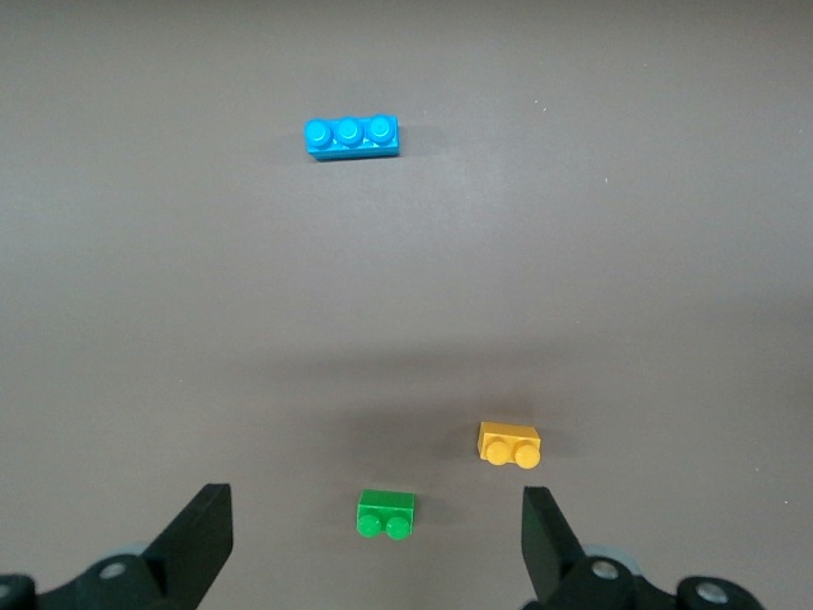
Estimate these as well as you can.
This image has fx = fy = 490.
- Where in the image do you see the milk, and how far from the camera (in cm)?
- I can't see the milk here.
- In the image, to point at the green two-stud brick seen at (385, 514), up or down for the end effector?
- Down
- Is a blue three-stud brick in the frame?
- Yes
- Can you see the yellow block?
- Yes
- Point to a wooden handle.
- I don't see any wooden handle in this image.
